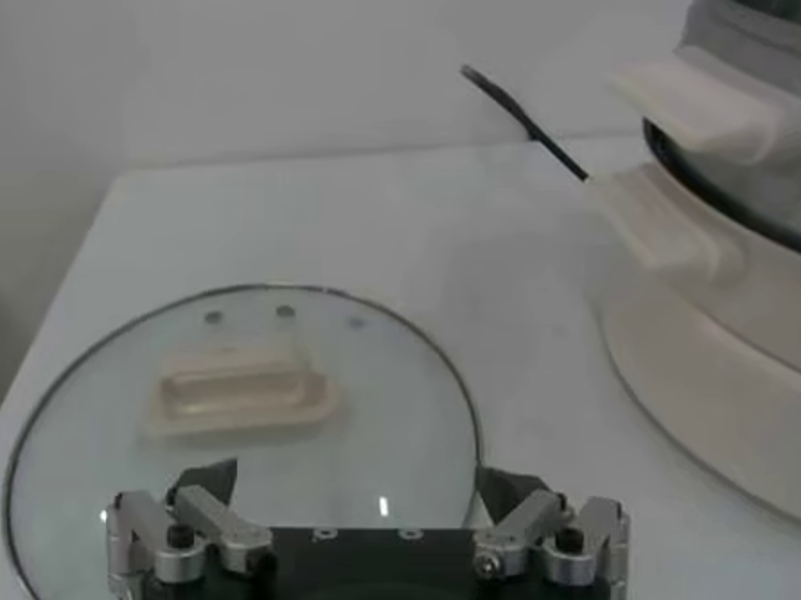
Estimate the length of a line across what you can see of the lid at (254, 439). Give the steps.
True size ≈ 28.6 cm
Endpoints: (6, 539), (449, 361)
Apparent size = sqrt((449 - 6)^2 + (539 - 361)^2) = 477 px
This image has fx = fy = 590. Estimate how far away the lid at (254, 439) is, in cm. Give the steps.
Depth = focal length * true size / apparent size = 590 * 28.6 / 477 = 35.4 cm
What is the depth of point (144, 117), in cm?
60.5
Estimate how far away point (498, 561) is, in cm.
14.3
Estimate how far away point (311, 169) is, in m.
0.62
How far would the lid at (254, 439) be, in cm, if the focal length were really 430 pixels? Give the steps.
Depth = focal length * true size / apparent size = 430 * 28.6 / 477 = 25.8 cm
